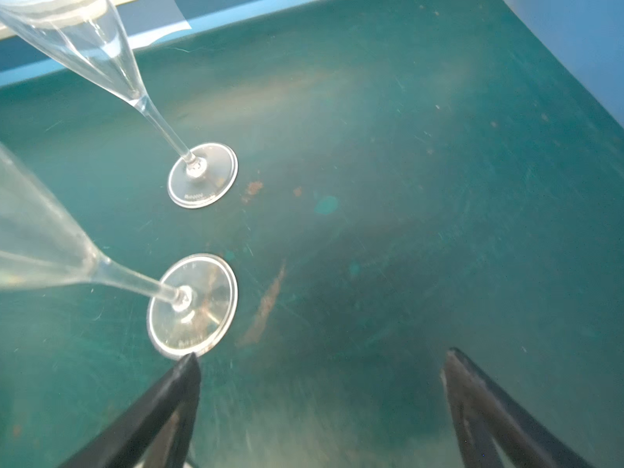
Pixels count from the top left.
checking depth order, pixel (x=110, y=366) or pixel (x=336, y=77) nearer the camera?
Pixel (x=110, y=366) is nearer the lens.

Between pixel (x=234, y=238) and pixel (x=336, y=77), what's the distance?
~7.4 in

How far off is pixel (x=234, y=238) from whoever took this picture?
Estimated at 8.4 in.

